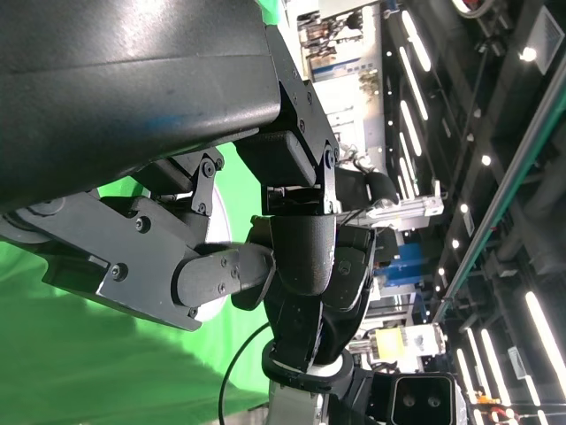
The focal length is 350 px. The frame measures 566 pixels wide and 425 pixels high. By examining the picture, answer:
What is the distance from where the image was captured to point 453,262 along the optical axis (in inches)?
198.76

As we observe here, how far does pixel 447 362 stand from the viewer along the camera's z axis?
5.484 m

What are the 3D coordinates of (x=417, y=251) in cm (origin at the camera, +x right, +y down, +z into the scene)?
(214.1, 64.0, 576.1)

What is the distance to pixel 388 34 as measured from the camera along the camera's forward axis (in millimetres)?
5028

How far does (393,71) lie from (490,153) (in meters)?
2.371

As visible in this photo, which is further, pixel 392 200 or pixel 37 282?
pixel 392 200

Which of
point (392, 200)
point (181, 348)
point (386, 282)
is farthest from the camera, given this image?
point (386, 282)

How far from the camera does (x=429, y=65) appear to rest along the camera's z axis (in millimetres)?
4561

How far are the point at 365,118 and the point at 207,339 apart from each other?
5746 mm

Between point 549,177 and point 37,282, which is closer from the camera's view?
point 37,282

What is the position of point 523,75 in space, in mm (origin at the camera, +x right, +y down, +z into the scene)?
(1990, -1162, 2903)

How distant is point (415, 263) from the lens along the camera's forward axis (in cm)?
580.5

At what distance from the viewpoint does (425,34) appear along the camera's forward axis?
4.630m

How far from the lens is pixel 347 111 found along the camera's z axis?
574.1cm

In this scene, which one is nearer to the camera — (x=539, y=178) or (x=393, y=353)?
(x=393, y=353)

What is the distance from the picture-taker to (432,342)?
54.62 inches

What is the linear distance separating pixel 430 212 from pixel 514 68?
1627mm

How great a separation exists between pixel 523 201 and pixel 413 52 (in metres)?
2.671

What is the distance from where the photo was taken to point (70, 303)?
0.261 m

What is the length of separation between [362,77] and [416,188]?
1954 millimetres

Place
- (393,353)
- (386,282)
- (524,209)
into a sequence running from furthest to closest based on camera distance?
1. (386,282)
2. (524,209)
3. (393,353)

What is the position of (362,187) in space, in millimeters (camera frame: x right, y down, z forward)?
(464, -164, 2206)

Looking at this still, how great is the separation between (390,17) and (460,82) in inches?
65.28
